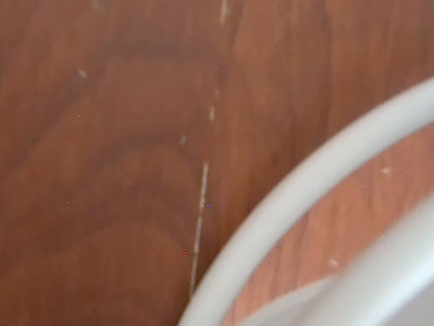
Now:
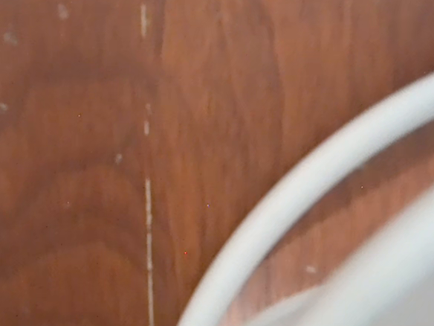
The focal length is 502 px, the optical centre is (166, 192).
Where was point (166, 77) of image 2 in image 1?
[235, 66]
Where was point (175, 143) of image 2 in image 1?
[234, 131]
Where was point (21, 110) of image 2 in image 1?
[98, 80]
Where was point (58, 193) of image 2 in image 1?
[122, 168]
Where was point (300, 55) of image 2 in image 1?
[350, 63]
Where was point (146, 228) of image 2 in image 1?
[197, 212]
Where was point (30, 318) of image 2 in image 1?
[76, 294]
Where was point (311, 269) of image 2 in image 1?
[333, 262]
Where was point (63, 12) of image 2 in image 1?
out of view
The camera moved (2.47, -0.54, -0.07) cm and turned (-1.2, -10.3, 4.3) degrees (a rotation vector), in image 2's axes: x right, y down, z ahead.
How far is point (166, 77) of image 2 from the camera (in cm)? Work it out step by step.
In image 1: (235, 66)
Lens distortion: small, but non-square pixels can throw off triangulation
Estimated depth ≈ 8.0 cm
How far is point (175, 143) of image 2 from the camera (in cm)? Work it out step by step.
In image 1: (234, 131)
Lens distortion: small
Corrected for the turn = (234, 131) rotated by (1.2, 10.3, -4.3) degrees = (324, 109)
Shift in x = 324 − 175 = 149 px
Pixels from centre = 324 − 166 = 158 px
Depth = (focal length × move right − pixels from centre × move ahead) ÷ shift = (502 × 2.47 − 158 × (-0.07)) ÷ 149 = (1239.94 − (-11.06)) ÷ 149 = 1251 ÷ 149 = 8.4 cm
